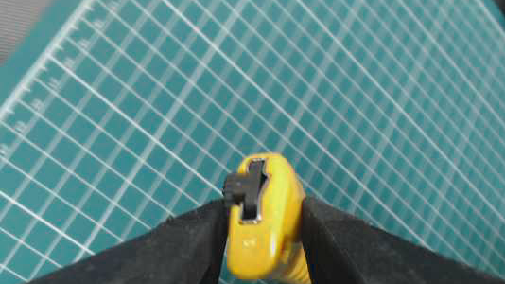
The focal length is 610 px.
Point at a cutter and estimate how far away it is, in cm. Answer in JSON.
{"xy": [259, 236], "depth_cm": 13.7}
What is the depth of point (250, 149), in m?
0.246
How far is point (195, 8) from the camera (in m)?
0.230
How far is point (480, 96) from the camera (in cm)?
32.7
